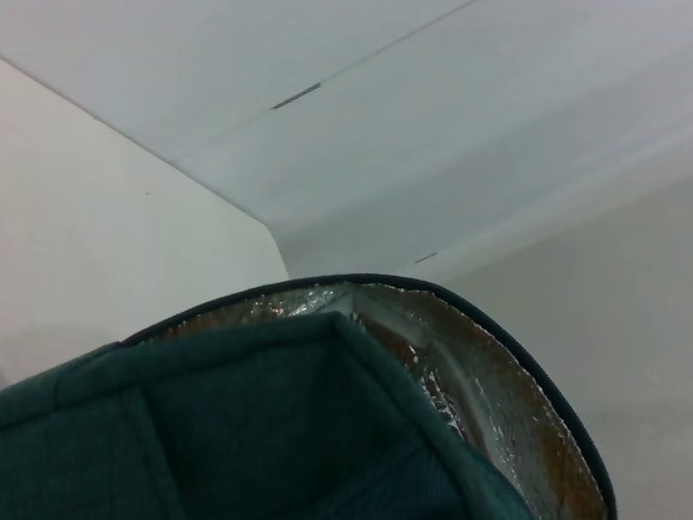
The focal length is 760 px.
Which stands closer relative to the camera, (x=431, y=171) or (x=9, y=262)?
(x=9, y=262)

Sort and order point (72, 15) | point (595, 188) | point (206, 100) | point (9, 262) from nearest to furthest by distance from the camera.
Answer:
point (9, 262)
point (72, 15)
point (206, 100)
point (595, 188)

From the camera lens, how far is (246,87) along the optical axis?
1.855 ft

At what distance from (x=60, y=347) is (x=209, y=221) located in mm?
303

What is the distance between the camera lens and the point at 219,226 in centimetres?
68.6

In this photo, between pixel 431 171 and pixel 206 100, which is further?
pixel 431 171

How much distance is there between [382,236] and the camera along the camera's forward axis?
106.0cm

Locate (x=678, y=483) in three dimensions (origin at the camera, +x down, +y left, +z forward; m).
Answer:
(0.379, -0.562, 1.320)

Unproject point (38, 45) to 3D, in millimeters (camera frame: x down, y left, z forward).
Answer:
(-123, 177, 438)

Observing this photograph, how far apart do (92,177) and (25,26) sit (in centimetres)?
10.0

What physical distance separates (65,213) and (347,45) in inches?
9.65

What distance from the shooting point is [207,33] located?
0.487 meters

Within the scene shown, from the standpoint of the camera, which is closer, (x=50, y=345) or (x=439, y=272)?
(x=50, y=345)

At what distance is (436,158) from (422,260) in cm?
42.7

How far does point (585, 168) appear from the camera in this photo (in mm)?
1123

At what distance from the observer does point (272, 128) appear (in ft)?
2.103

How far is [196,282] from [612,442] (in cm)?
101.5

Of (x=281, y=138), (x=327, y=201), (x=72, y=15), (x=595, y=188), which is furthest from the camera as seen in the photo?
(x=595, y=188)

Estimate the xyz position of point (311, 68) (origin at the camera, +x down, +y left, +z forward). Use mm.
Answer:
(-144, 26, 576)

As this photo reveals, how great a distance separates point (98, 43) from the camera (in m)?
0.456

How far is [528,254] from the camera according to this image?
4.679 ft

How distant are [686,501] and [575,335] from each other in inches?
12.87

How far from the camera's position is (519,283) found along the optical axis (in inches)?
56.15
